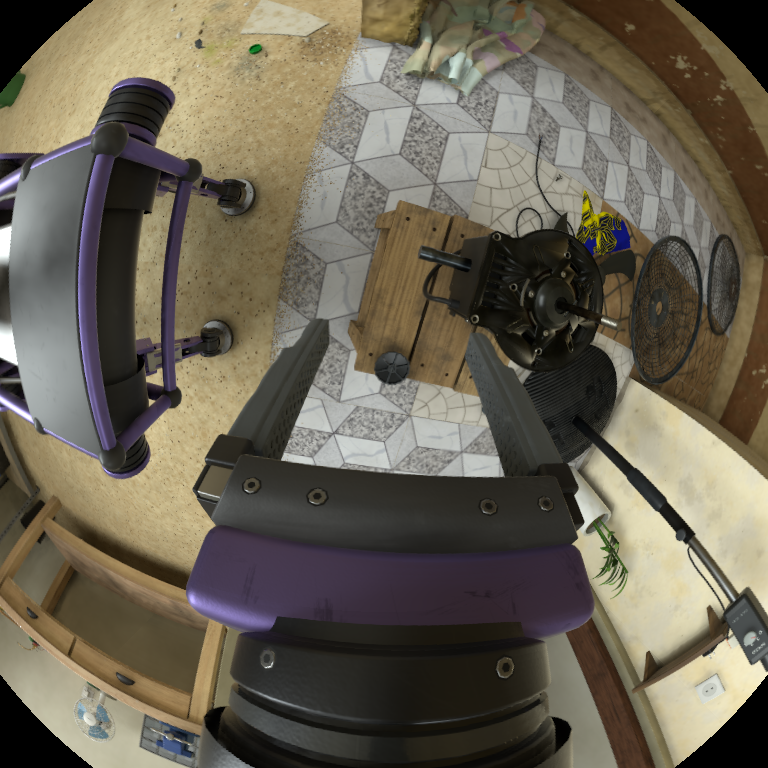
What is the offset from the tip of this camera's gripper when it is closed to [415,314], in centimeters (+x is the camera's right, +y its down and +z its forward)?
(3.5, -6.9, 22.7)

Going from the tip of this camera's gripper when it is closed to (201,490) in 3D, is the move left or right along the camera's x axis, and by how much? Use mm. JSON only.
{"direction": "left", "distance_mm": 56}

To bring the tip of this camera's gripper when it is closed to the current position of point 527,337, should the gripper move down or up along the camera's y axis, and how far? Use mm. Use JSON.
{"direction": "up", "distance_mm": 21}

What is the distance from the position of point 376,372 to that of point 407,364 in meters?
0.04

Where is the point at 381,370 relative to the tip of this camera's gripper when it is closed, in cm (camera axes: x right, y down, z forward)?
(-1.2, 0.8, 23.0)

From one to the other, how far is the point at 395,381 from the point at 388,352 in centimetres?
4.6

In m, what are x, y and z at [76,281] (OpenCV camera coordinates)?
(-0.249, -0.083, 0.128)

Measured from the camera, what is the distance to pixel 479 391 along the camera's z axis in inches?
5.38

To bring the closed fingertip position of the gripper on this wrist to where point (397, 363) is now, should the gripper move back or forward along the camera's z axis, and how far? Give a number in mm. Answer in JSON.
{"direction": "forward", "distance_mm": 234}

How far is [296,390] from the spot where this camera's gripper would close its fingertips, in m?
0.08

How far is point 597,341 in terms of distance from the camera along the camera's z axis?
75.2cm

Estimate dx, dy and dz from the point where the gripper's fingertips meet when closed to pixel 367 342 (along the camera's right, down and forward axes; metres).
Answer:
(-0.032, -0.031, 0.238)

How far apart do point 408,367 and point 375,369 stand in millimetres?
45

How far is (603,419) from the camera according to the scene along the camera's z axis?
851mm

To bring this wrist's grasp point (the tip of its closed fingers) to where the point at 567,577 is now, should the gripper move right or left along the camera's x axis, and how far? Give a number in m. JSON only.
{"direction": "right", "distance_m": 0.028}

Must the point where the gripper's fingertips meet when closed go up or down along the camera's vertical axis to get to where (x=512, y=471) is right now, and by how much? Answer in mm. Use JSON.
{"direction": "down", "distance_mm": 57}

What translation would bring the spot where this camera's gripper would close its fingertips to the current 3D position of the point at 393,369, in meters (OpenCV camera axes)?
(0.004, 0.007, 0.231)

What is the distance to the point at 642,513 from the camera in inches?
24.70

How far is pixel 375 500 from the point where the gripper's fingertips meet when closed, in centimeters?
12.0

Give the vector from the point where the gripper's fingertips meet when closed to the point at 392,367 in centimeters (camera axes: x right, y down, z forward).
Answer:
(0.3, 0.4, 22.9)
